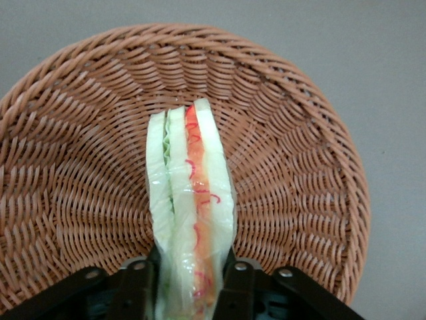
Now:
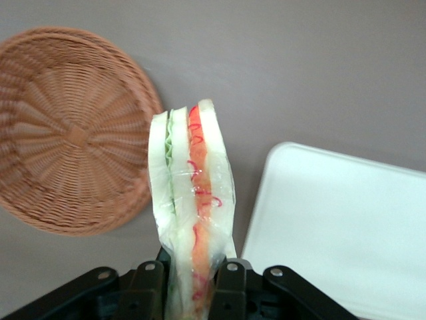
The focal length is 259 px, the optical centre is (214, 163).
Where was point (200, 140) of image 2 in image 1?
moved
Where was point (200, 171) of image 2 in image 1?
moved
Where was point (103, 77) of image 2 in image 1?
[257, 138]
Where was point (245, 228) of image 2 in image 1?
out of view
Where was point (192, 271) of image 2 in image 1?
moved
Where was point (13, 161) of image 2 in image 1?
[40, 226]
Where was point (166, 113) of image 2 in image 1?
moved
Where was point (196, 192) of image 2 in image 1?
moved
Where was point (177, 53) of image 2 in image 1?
[373, 136]
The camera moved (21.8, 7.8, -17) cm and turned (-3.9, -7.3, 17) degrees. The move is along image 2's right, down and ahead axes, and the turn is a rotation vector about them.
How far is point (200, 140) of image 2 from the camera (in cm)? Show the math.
Match in image 1: it moved, so can't triangulate
Estimated depth ≈ 15.3 cm
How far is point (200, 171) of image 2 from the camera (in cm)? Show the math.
Match in image 1: it moved, so can't triangulate
Estimated depth ≈ 14.3 cm
